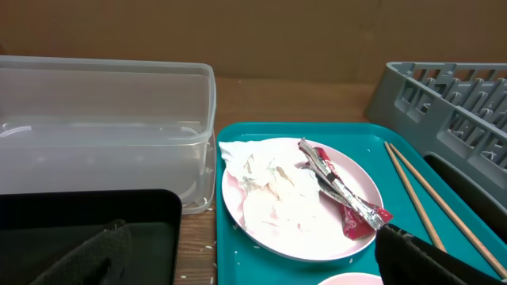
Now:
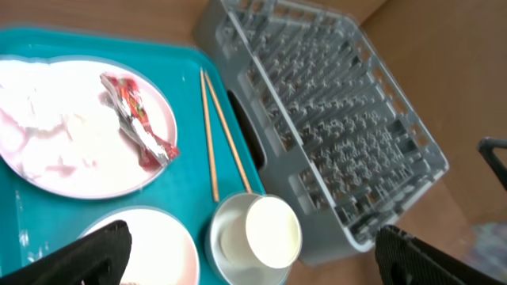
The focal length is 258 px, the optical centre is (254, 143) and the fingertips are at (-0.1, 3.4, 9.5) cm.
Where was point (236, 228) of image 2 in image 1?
out of view
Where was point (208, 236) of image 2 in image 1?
out of view
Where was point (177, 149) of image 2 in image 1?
[387, 212]
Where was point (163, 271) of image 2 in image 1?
out of view
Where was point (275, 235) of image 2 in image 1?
out of view
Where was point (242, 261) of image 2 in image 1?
out of view
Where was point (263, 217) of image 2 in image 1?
out of view
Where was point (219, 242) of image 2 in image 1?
out of view
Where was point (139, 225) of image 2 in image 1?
out of view
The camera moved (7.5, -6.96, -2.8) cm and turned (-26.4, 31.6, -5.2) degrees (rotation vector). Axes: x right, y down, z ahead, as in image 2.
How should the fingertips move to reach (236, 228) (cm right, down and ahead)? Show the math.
Same point in image 1: out of view, so can't triangulate
Depth: about 28.8 cm
Right of the camera = (x - centre x) * depth / focal length = (236 - 254) * 28.8 / 258 = -2.0 cm
Down from the camera = (y - centre y) * depth / focal length = (228 - 143) * 28.8 / 258 = 9.5 cm
From the fingertips = (right, down, depth) - fingertips = (-2.0, 9.5, 28.8) - (-0.1, 3.4, 9.5) = (-1.9, 6.1, 19.3) cm
Would closing now pinch that exact spot? no
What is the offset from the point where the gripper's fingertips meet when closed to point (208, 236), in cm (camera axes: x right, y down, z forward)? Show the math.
Same point in image 1: out of view, so can't triangulate
Depth: about 29.8 cm
Right of the camera = (x - centre x) * depth / focal length = (208 - 254) * 29.8 / 258 = -5.3 cm
Down from the camera = (y - centre y) * depth / focal length = (236 - 143) * 29.8 / 258 = 10.7 cm
From the fingertips = (right, down, depth) - fingertips = (-5.3, 10.7, 29.8) - (-0.1, 3.4, 9.5) = (-5.2, 7.3, 20.3) cm
Would closing now pinch that exact spot? no
